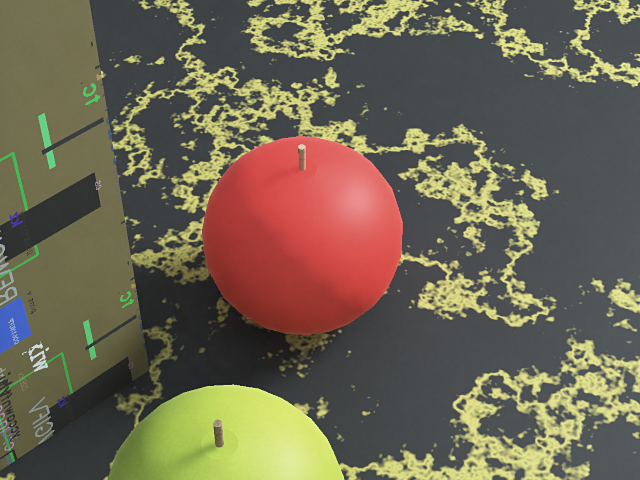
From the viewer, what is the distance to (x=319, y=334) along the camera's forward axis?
46.1 centimetres

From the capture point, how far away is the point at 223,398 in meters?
0.36

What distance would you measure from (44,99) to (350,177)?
0.410 feet

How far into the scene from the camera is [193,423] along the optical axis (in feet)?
1.16

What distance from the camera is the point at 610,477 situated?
1.374 feet

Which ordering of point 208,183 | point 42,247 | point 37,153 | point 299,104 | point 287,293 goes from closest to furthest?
point 37,153, point 42,247, point 287,293, point 208,183, point 299,104

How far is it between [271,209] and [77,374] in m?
0.09

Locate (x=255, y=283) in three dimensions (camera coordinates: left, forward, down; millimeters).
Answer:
(22, 421, 15)

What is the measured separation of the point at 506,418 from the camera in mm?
435

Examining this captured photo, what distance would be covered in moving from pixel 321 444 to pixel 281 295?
0.07 metres

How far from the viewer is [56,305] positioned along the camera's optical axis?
39.0 centimetres

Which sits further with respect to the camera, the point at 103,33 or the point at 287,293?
the point at 103,33

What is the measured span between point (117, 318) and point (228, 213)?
2.06 inches

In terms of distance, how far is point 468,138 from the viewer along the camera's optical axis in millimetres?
535

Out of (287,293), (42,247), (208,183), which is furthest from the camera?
(208,183)

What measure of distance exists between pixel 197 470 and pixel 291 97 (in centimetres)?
24.8

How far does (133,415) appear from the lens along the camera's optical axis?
1.428 feet

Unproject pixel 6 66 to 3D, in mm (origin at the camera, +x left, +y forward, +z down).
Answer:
(82, 321, -45)

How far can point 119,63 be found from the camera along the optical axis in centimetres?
56.9

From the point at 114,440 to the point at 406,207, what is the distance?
0.16m

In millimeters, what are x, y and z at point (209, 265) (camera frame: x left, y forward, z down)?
(40, 440, 9)

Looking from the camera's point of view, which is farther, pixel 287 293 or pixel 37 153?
pixel 287 293

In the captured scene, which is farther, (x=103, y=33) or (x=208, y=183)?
(x=103, y=33)
